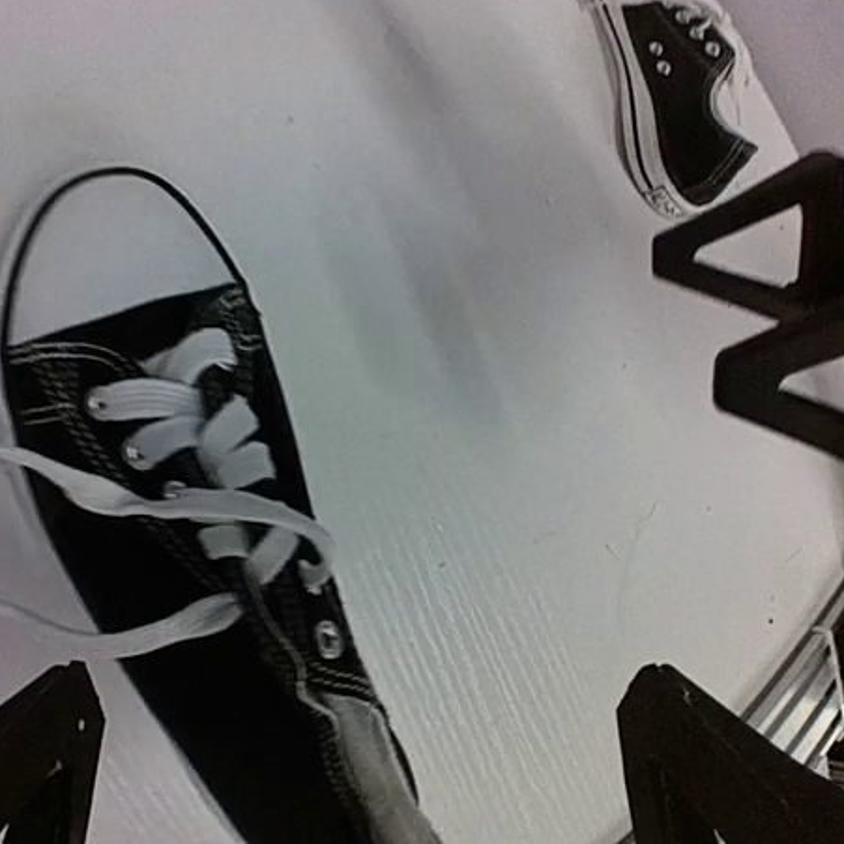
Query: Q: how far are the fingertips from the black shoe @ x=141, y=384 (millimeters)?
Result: 102mm from the fingertips.
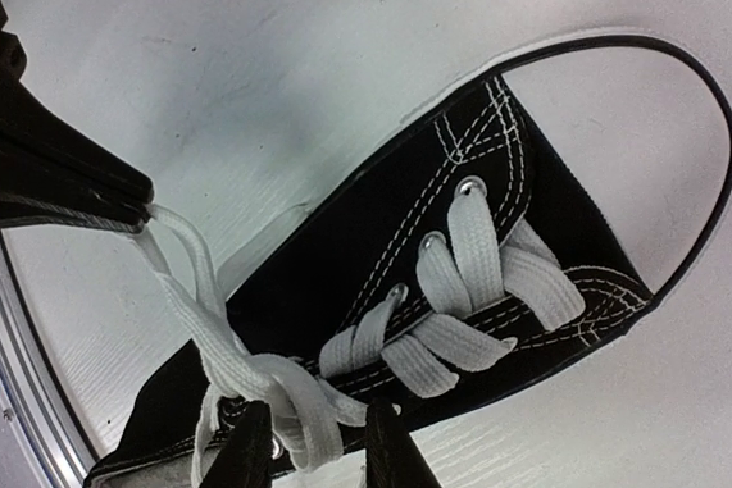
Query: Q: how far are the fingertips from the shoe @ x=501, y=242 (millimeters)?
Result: 56mm from the fingertips.
